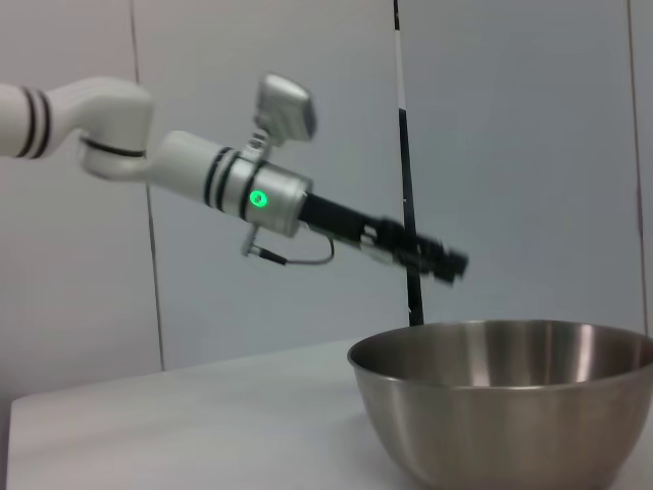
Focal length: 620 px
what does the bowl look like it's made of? It looks like brushed stainless steel.
Between the surface at (239, 308) and the bowl at (510, 409), what's the distance? Round it. Spell it out. twenty-three inches
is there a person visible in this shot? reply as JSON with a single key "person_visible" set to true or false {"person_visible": false}
Give an estimate of the distance between the surface at (456, 93) and the surface at (2, 38). Round it. Spell it out. twenty-three inches
Checking: how far is the surface at (2, 38) from my camera right now? Round it. Spell it out. twenty-nine inches
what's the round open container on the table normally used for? It's normally used for mixing or holding food.
Depth of the bowl at (510, 409) from the viewer? Round it. Spell it out. thirteen inches
